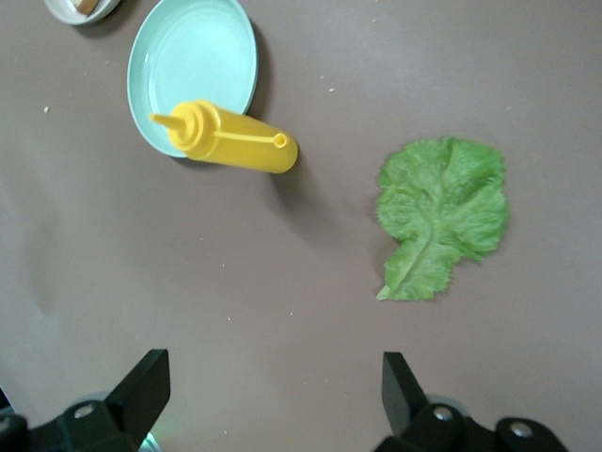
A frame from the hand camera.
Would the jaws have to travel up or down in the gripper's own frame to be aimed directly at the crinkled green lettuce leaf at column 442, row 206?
Go up.
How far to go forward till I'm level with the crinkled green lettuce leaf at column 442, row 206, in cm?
Approximately 17.2 centimetres.
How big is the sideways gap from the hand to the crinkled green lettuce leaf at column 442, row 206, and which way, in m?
Around 0.138 metres right.
